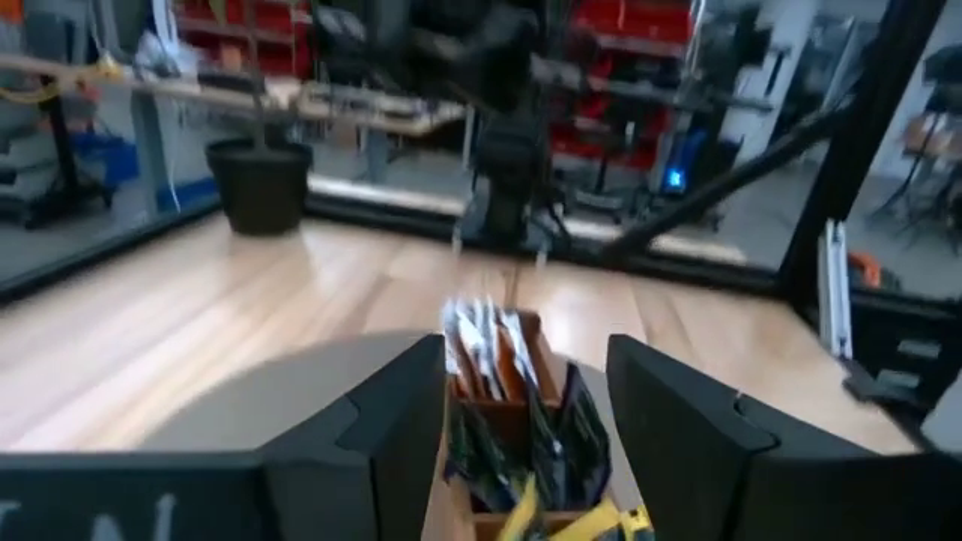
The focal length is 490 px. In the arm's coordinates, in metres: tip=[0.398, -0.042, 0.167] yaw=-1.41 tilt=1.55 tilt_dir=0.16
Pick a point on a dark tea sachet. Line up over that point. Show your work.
Dark tea sachet: at (582, 435)
Spot straight below the gripper: below the image
Offset right in the image ≈ 0.054 m
Offset up in the image ≈ 0.103 m
Image right, in the arm's axes = (cos(yaw), sin(yaw)) = (cos(-1.41), sin(-1.41)) = (0.160, -0.987)
Image up, in the arm's axes = (-sin(yaw), cos(yaw)) = (0.987, 0.160)
Move = offset right × image right + offset up × image up = 0.054 × (0.160, -0.987) + 0.103 × (0.987, 0.160) = (0.110, -0.037) m
Target = tip + move = (0.398, -0.042) + (0.110, -0.037) = (0.508, -0.079) m
Distance to move = √(0.110² + (-0.037)²) = 0.116 m
Lined up to begin with (within 0.02 m)? 0.116 ≥ 0.02, so no
